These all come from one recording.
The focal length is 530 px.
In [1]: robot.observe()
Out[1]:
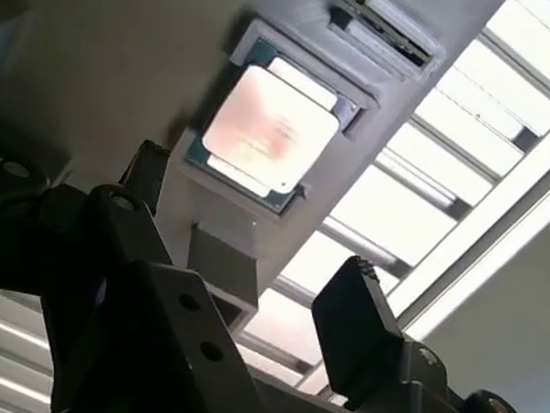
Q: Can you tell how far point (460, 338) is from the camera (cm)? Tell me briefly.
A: The depth is 141.2 centimetres.
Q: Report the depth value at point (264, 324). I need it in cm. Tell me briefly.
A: 27.6 centimetres, roughly.
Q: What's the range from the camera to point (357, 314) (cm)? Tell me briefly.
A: It's 13.8 centimetres away.
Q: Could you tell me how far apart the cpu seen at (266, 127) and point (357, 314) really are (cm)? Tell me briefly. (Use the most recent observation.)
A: It comes to 9.1 centimetres.
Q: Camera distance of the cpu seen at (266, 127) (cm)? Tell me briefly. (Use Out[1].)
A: 20.4 centimetres or so.
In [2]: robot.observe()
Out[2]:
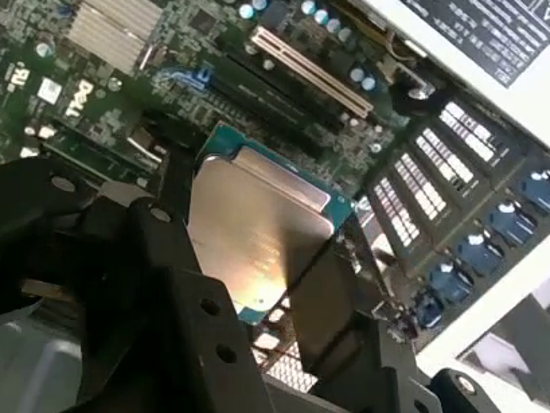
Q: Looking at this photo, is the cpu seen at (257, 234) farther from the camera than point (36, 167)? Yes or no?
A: yes
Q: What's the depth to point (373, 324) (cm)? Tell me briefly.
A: I'd estimate 12.0 centimetres.
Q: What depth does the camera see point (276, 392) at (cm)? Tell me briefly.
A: Estimated at 8.5 centimetres.
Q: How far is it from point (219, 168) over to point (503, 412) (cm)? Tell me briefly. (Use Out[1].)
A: Around 13.7 centimetres.
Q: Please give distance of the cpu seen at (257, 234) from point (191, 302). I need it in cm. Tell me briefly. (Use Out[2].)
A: Best guess: 6.6 centimetres.
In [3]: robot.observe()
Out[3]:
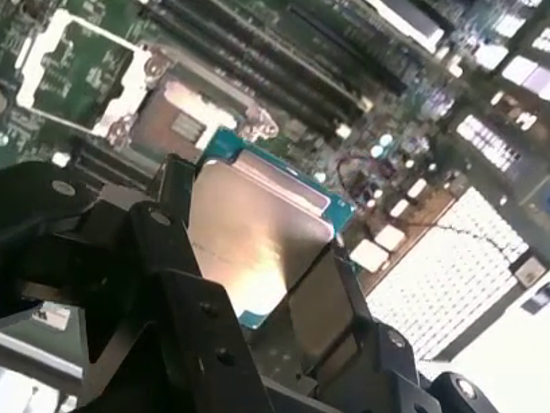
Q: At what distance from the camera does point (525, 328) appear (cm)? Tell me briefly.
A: About 25.1 centimetres.
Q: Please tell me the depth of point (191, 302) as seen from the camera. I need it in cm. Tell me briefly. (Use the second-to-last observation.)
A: Its depth is about 8.3 centimetres.
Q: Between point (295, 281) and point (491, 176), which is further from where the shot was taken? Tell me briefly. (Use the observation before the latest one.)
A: Point (491, 176) is further.
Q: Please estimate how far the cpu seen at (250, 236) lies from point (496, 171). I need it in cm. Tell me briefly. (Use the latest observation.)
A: I get 20.2 centimetres.
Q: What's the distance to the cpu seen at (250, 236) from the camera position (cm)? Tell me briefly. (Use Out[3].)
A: The cpu seen at (250, 236) sits about 14.1 centimetres away.
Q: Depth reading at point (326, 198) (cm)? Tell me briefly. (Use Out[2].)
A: Depth: 14.6 centimetres.
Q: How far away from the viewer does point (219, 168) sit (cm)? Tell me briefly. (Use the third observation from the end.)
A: Around 21.2 centimetres.
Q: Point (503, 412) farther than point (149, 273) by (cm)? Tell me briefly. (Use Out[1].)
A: by 2.3 centimetres
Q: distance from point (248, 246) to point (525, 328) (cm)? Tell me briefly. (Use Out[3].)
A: The distance is about 17.0 centimetres.
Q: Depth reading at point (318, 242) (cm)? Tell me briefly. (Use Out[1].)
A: Close to 25.5 centimetres.
